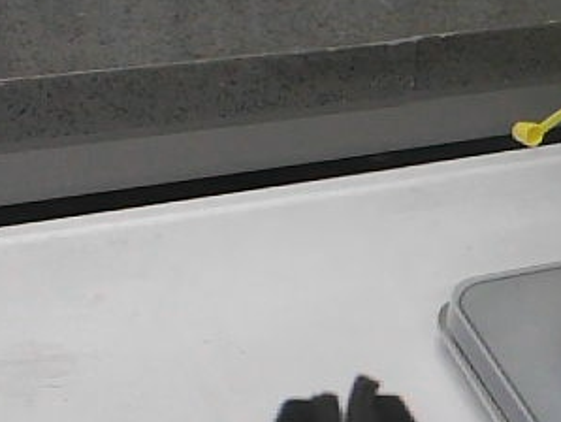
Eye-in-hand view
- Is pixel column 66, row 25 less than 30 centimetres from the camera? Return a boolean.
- False
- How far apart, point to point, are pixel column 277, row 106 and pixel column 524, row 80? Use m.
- Approximately 0.172 metres.
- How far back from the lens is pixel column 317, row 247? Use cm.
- Approximately 55.6 centimetres.
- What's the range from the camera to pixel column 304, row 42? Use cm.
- Approximately 57.1 centimetres.
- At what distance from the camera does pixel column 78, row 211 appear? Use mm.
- Approximately 596 millimetres.
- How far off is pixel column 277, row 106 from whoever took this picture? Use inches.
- Approximately 22.6 inches.
